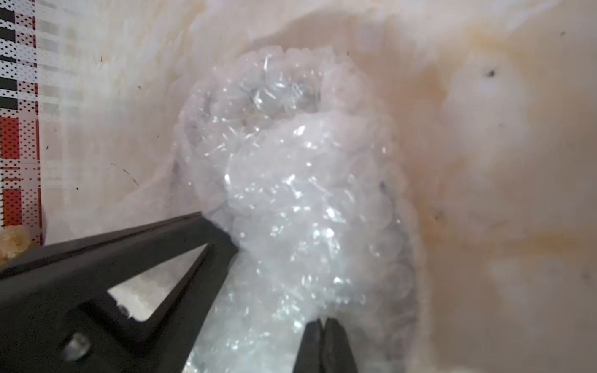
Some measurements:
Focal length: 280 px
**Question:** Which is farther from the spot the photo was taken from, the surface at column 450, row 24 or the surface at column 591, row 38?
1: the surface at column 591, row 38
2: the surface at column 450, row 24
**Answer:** 2

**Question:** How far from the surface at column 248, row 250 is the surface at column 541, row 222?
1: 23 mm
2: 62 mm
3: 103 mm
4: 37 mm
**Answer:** 3

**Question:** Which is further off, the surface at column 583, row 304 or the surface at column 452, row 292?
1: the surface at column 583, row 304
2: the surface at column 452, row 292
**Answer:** 2

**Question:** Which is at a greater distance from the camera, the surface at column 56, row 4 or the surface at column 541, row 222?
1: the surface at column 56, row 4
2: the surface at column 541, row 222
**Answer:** 1

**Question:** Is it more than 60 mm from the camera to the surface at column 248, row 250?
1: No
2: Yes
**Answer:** 2

